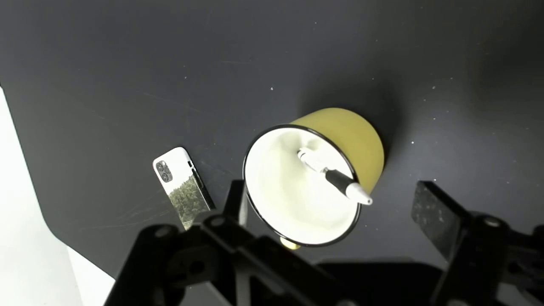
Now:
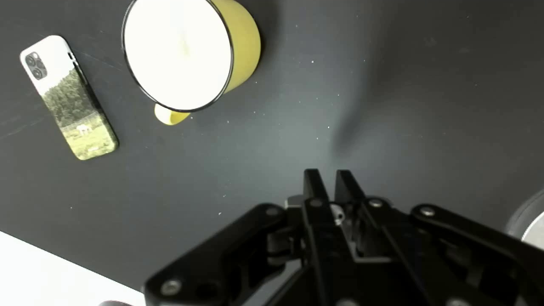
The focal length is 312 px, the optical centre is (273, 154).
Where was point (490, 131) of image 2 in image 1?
out of view
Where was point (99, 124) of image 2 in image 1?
hidden
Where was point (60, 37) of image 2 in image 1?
[183, 148]
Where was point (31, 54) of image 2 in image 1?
[160, 162]
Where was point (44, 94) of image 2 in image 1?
[169, 194]
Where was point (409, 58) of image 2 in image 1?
out of view
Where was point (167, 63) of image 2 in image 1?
[275, 203]
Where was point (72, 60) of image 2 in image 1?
[191, 167]
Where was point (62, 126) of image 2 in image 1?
[183, 221]
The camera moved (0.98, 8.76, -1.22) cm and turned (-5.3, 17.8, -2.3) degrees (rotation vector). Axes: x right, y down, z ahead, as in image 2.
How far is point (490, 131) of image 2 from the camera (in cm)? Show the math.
In image 1: out of view, so can't triangulate
Estimated depth ≈ 28.7 cm
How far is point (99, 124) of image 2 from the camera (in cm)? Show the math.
In image 1: hidden, so can't triangulate
Estimated depth ≈ 39.8 cm
